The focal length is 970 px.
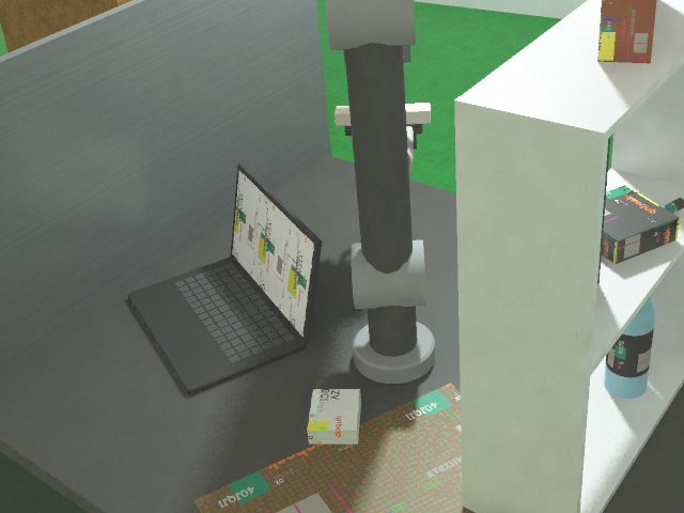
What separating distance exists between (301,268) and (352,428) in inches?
11.19

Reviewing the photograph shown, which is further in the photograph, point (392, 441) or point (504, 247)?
point (392, 441)

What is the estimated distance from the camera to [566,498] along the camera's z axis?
1.140 meters

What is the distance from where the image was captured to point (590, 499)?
1250 mm

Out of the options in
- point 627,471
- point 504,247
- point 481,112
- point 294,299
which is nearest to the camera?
point 481,112

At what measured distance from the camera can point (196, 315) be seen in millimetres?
1638

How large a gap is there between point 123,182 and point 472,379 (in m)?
0.790

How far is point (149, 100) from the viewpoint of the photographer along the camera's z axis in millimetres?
1646

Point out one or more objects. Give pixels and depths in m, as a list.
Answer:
- laptop (238, 296): 1.673 m
- box (635, 224): 1.189 m

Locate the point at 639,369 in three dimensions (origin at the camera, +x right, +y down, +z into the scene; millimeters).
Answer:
(417, 158, 1365)

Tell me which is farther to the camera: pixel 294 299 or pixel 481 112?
pixel 294 299

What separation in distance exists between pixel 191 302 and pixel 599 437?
2.350 feet

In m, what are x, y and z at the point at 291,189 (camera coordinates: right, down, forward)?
(-0.105, -0.138, 1.991)

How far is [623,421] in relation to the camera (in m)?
1.358

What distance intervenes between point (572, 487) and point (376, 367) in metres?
0.411

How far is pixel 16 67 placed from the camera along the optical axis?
1.419 metres

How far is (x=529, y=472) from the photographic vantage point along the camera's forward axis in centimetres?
115.7

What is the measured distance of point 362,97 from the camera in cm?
122.6
